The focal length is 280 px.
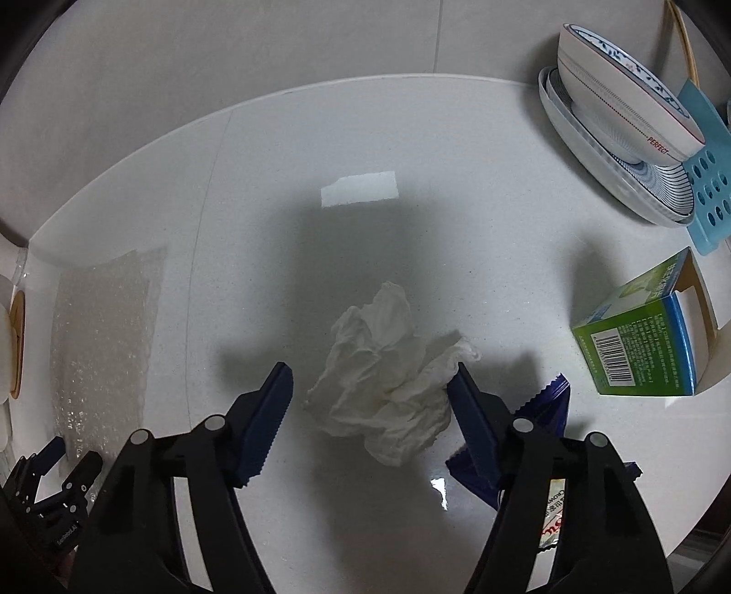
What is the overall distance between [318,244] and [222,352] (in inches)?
3.24

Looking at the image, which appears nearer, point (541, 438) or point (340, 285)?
point (541, 438)

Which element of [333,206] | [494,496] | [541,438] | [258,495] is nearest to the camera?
[541,438]

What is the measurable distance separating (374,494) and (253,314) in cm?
11.5

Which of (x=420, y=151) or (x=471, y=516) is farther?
(x=420, y=151)

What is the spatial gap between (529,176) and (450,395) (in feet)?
0.53

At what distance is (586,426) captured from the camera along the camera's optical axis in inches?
4.58

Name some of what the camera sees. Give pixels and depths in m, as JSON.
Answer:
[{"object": "blue wrapper", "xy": [548, 402], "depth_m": 0.099}, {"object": "crumpled tissue", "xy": [389, 366], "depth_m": 0.101}]

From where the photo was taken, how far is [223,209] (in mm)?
166

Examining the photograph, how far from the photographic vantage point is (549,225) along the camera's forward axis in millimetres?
152

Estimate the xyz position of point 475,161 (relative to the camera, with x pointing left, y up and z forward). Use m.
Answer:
(-0.071, 0.094, 0.168)

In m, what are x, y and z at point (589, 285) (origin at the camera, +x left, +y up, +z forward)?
(-0.138, 0.008, 0.140)

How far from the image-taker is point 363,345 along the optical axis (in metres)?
0.10

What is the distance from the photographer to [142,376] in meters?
0.14

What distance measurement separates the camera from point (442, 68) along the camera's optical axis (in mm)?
194

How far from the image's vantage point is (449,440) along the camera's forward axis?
0.401ft

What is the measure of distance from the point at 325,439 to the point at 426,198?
0.14m

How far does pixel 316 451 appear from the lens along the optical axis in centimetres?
12.3
